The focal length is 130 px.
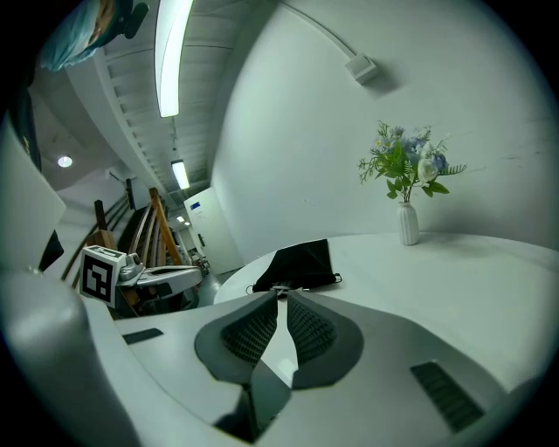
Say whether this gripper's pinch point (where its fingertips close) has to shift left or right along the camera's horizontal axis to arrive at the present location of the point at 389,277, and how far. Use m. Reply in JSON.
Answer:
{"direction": "right", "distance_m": 0.262}

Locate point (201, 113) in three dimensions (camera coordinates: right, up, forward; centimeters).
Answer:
(-111.4, 157.4, 137.7)

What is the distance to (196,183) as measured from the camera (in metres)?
3.087

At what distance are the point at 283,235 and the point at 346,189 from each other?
0.652 meters

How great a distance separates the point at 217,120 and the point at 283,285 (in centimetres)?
212.8

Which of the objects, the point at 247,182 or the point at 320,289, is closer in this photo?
the point at 320,289

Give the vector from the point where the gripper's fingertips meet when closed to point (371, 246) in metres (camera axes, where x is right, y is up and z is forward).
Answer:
(0.330, -0.028, 0.300)

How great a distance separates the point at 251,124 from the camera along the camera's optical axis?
90.5 cm

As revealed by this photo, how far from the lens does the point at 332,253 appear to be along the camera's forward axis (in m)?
0.484

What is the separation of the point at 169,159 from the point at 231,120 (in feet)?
5.785

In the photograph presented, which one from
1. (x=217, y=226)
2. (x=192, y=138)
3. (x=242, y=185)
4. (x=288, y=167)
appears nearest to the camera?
(x=288, y=167)

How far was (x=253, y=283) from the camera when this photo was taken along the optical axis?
0.479 metres

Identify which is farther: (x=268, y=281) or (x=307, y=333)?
(x=268, y=281)

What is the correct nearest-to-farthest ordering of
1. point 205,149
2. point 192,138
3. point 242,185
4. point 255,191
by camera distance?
point 255,191, point 242,185, point 192,138, point 205,149

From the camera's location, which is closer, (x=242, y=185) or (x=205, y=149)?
(x=242, y=185)

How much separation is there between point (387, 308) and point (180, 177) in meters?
3.072

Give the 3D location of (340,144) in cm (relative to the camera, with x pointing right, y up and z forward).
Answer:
(25.0, 32.9, 47.1)

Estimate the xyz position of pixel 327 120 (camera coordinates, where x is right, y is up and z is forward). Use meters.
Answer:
(0.207, 0.443, 0.464)

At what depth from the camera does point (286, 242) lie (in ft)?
3.539

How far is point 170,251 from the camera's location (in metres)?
2.282

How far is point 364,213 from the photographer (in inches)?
19.46

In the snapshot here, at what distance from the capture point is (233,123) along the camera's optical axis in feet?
3.702

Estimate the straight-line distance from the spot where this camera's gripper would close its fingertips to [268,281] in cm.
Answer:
25.8

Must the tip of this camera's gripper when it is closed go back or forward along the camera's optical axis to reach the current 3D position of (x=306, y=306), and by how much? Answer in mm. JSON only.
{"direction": "back", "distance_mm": 27}

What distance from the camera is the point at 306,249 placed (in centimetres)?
45.7

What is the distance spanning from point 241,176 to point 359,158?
120.6cm

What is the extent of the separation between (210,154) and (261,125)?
1.912m
